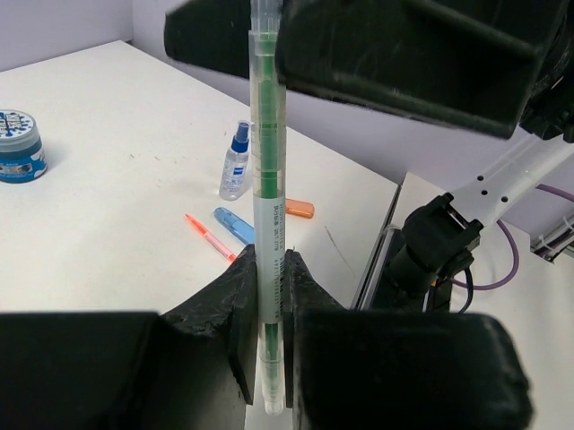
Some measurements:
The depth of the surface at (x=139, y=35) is 0.813 metres.
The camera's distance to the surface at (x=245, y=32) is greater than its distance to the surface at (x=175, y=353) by 0.064 metres.
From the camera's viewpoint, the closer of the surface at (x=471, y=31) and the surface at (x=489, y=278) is the surface at (x=471, y=31).
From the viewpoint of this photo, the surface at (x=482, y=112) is 0.099 metres away.
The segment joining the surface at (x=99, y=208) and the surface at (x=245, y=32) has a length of 0.427 metres.
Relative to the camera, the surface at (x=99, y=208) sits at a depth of 0.464 metres.
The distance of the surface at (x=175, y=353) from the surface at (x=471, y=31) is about 0.101 metres.
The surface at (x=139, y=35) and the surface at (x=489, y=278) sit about 0.893 metres from each other.
